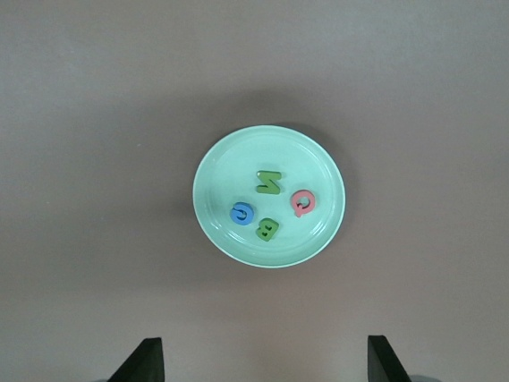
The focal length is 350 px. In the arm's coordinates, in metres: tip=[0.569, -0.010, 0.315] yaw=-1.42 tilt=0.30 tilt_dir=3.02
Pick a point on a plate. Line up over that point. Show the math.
Plate: at (269, 197)
Going straight down, the gripper lands at: (296, 167)
Offset right in the image: about -0.037 m
Offset up in the image: about -0.042 m
Image right, in the arm's axes = (cos(yaw), sin(yaw)) = (cos(-1.42), sin(-1.42)) = (0.150, -0.989)
Image up, in the arm's axes = (-sin(yaw), cos(yaw)) = (0.989, 0.150)
Move = offset right * image right + offset up * image up = -0.037 * (0.150, -0.989) + (-0.042) * (0.989, 0.150) = (-0.047, 0.030) m
Goal = tip + move = (0.569, -0.010) + (-0.047, 0.030) = (0.522, 0.020) m
Length of the move = sqrt((-0.047)^2 + 0.030^2) = 0.056 m
Lined up already (within 0.02 m)? 0.056 >= 0.02, so no
